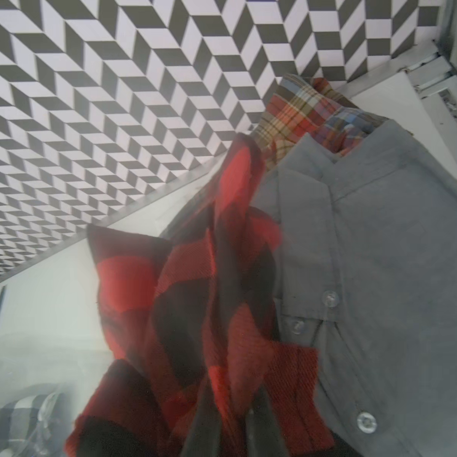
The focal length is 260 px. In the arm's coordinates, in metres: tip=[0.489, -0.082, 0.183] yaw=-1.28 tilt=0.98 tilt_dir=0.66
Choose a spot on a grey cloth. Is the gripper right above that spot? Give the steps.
Grey cloth: at (439, 341)
Spot straight below the gripper: (299, 368)
Error right in the picture ≈ 0.092 m
Error up in the picture ≈ 0.015 m
Picture right, in the arm's axes = (cos(yaw), sin(yaw)) = (cos(-1.28), sin(-1.28)) = (0.287, -0.958)
Picture up, in the arm's axes = (-sin(yaw), cos(yaw)) = (0.958, 0.287)
Move = error right × picture right + error up × picture up = 0.092 × (0.287, -0.958) + 0.015 × (0.958, 0.287) = (0.041, -0.084) m
New position = tip + move = (0.489, -0.082) + (0.041, -0.084) = (0.530, -0.166) m
Length of the move = √(0.041² + (-0.084)²) = 0.093 m
Lined up (within 0.02 m)? 0.093 ≥ 0.02, so no
